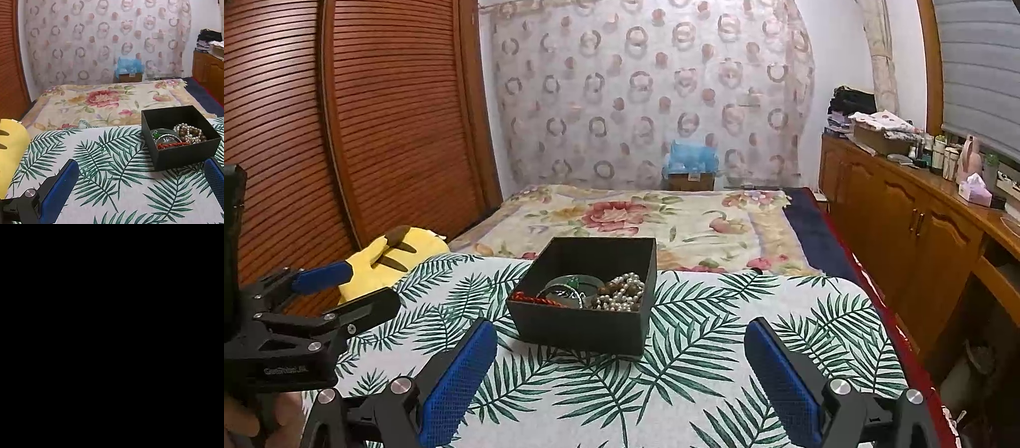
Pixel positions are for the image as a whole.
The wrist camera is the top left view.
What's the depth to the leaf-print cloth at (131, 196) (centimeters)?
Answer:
Seen from the camera, the leaf-print cloth at (131, 196) lies at a depth of 22.2 cm.
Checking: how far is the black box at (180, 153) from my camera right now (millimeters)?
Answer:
Measured from the camera, the black box at (180, 153) is 235 mm away.
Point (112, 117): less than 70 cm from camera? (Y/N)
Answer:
N.
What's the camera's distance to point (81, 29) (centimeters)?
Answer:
From the viewpoint of this photo, point (81, 29) is 181.3 cm away.
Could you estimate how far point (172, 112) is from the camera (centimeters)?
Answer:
The range from the camera to point (172, 112) is 33.7 cm.
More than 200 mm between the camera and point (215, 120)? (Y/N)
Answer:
Y.
